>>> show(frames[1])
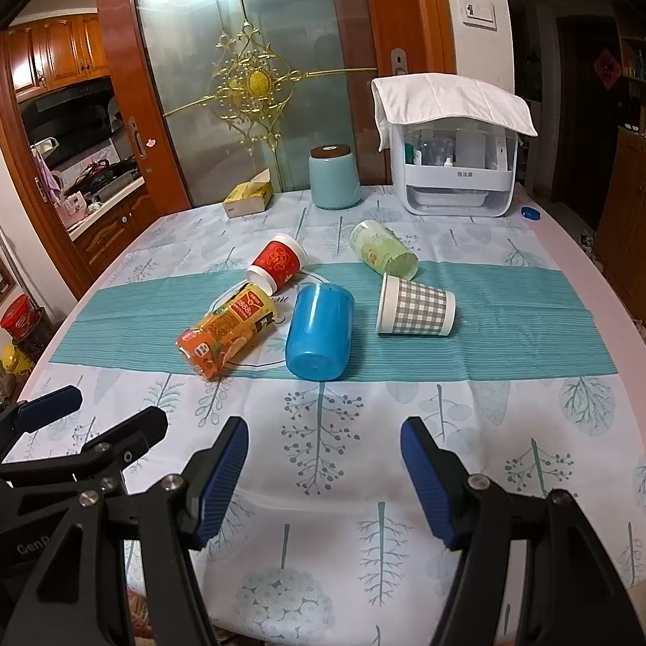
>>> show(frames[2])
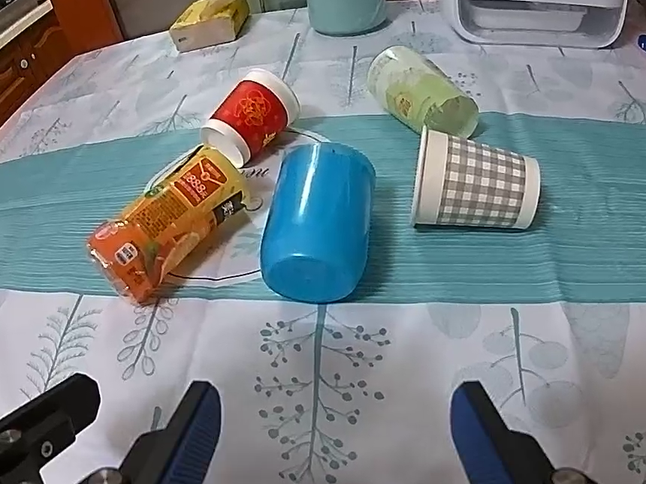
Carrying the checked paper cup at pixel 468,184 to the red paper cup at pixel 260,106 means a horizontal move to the left in the frame.
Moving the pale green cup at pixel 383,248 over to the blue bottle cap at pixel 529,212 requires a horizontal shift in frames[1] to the right.
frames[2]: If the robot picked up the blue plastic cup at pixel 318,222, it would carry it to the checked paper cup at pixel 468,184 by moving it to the right in the frame.
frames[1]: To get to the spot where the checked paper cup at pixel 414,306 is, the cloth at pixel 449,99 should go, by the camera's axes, 119 mm left, 383 mm down and 50 mm back.
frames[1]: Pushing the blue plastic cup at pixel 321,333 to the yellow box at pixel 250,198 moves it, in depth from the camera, farther
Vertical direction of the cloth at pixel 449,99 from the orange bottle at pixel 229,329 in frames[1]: up
